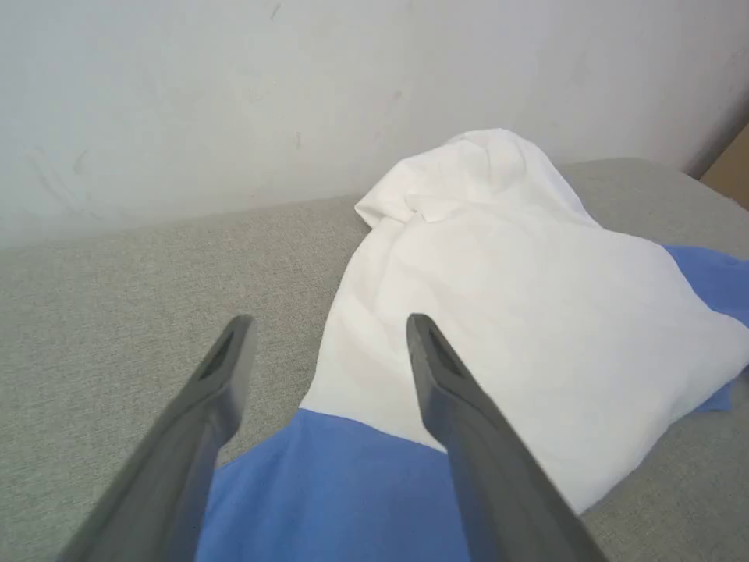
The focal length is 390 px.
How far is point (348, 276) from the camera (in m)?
0.26
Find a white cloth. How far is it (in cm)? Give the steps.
Location: (592, 344)
Opposite edges: (356, 250), (718, 388)
Apparent span = sqrt((718 - 356)^2 + (388 - 250)^2) = 387 px
Actual span: about 23.8 cm
Depth = focal length * actual span / apparent span = 390 * 23.8 / 387 = 24.0 cm
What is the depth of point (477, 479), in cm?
6.3
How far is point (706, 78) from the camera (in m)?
0.66
